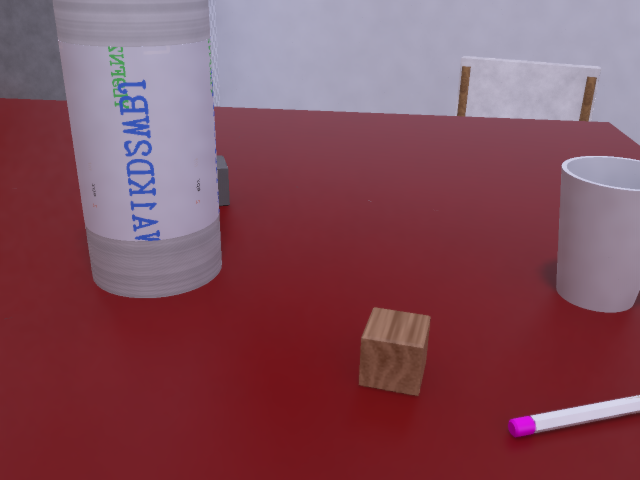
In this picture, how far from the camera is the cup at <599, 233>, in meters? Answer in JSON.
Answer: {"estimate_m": 0.377}
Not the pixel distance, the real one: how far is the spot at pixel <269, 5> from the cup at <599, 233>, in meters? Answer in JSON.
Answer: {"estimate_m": 3.276}
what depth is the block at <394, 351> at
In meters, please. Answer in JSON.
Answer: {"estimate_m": 0.312}
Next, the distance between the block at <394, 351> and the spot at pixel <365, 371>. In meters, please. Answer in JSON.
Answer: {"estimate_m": 0.020}
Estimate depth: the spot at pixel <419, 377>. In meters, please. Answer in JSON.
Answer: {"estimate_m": 0.314}
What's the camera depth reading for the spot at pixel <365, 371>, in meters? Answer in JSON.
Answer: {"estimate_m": 0.322}
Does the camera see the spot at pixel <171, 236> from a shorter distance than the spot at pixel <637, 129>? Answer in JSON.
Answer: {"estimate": true}
